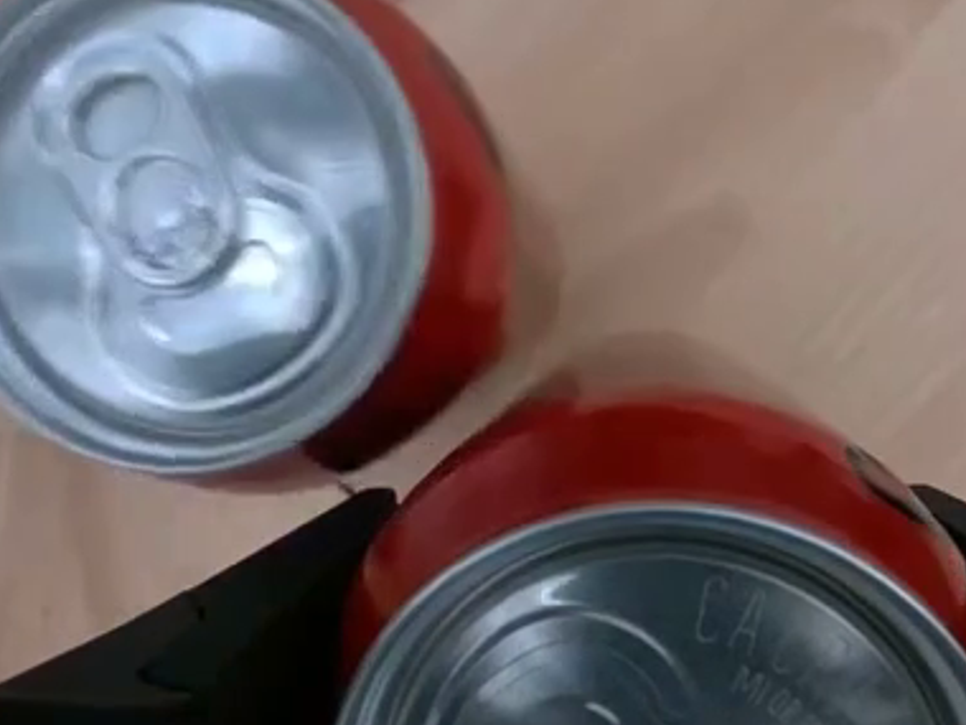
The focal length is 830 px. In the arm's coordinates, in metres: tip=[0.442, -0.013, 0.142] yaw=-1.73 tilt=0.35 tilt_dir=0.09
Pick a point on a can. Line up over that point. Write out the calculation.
Can: at (207, 202)
Where the gripper would land: (657, 517)
Gap right in the image ≈ -0.046 m
Gap up in the image ≈ 0.037 m
Image right, in the arm's axes = (cos(yaw), sin(yaw)) = (cos(-1.73), sin(-1.73)) = (-0.159, -0.987)
Image up, in the arm's axes = (-sin(yaw), cos(yaw)) = (0.987, -0.159)
Move = gap right × image right + gap up × image up = -0.046 × (-0.159, -0.987) + 0.037 × (0.987, -0.159) = (0.044, 0.040) m
Target = tip + move = (0.442, -0.013) + (0.044, 0.040) = (0.486, 0.027) m
Distance to move = √(0.044² + 0.040²) = 0.059 m
Lined up before moving (within 0.02 m)? 0.059 ≥ 0.02, so no
